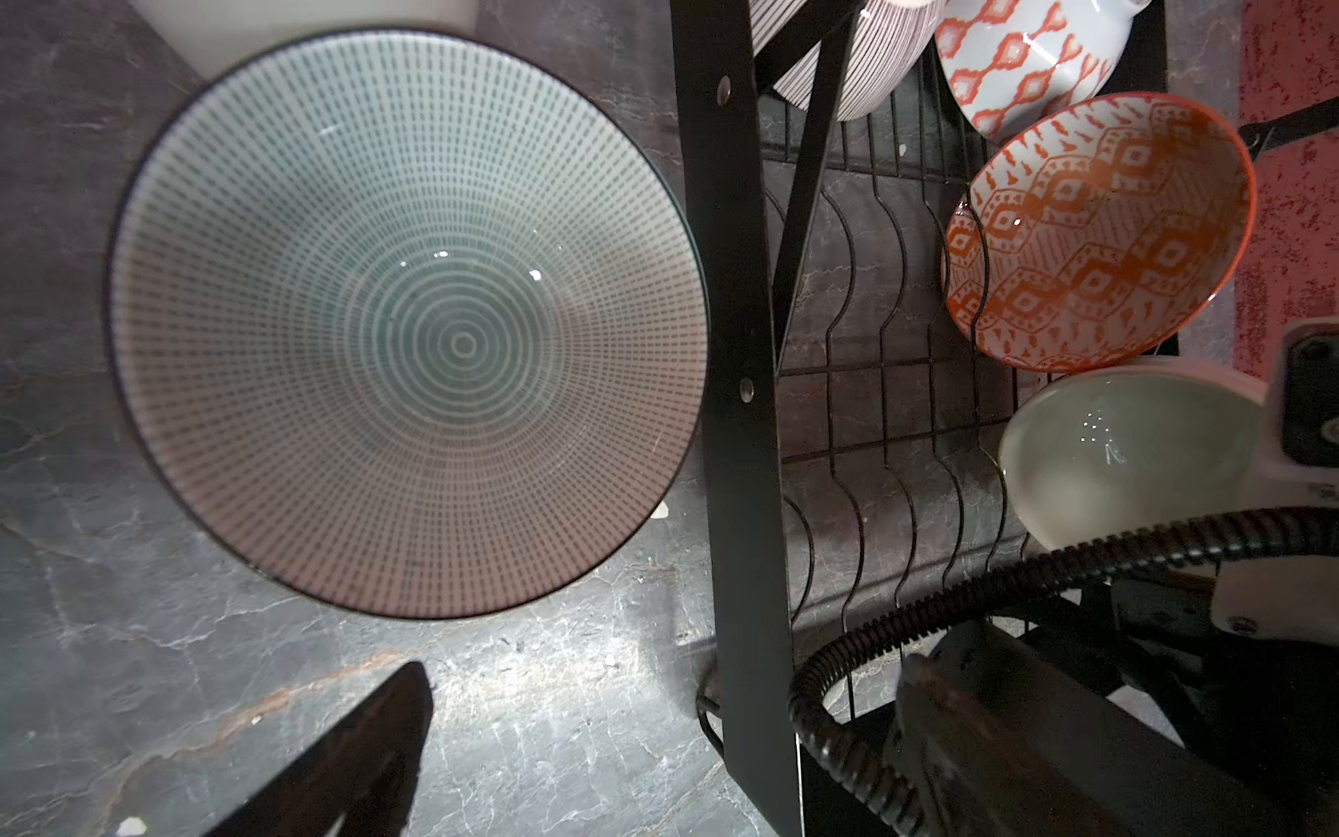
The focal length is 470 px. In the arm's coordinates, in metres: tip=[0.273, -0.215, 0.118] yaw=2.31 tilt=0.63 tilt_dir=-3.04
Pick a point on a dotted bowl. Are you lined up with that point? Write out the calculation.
Dotted bowl: at (406, 327)
Going straight down, the gripper lands at: (552, 554)
Offset right in the picture ≈ -0.050 m
Offset up in the picture ≈ 0.076 m
Picture right, in the arm's axes = (cos(yaw), sin(yaw)) = (cos(2.31), sin(2.31)) = (-0.674, 0.739)
Picture up, in the arm's axes = (-sin(yaw), cos(yaw)) = (-0.739, -0.674)
Move = offset right × picture right + offset up × picture up = -0.050 × (-0.674, 0.739) + 0.076 × (-0.739, -0.674) = (-0.022, -0.088) m
New position = tip + move = (0.273, -0.215) + (-0.022, -0.088) = (0.251, -0.303) m
Length of the move = √((-0.022)² + (-0.088)²) = 0.091 m
Lined up (within 0.02 m)? 0.091 ≥ 0.02, so no
